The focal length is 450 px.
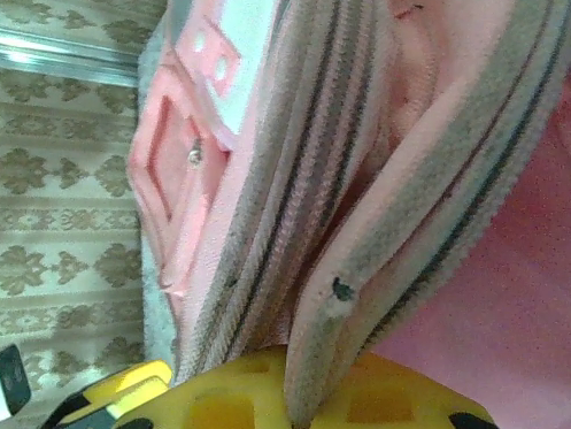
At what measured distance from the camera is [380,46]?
0.245 feet

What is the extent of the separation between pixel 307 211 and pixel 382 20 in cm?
3.6

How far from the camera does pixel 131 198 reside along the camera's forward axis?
2.376ft

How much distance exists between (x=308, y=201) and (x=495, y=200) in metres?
0.03

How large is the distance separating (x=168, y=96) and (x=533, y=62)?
0.28 meters

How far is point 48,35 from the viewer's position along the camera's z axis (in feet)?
2.14

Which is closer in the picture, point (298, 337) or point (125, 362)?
point (298, 337)

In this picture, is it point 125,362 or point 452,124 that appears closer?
point 452,124

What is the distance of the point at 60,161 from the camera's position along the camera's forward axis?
0.68 metres

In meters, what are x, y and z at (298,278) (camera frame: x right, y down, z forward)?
(0.002, 0.011, 0.078)

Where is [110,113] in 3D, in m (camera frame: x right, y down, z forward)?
(-0.284, -0.165, 0.726)

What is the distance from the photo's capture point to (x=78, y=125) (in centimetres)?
69.8

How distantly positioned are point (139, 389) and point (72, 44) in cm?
57.8

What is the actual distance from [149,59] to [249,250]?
24.88 inches

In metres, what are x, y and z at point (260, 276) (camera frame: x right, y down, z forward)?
(-0.004, 0.010, 0.076)

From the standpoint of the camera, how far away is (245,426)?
0.07m

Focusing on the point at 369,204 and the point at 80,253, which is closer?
the point at 369,204

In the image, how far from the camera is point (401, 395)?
0.07m

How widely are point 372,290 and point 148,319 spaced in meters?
0.60

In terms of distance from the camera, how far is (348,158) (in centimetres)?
7.4

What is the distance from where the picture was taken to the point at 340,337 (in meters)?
0.07
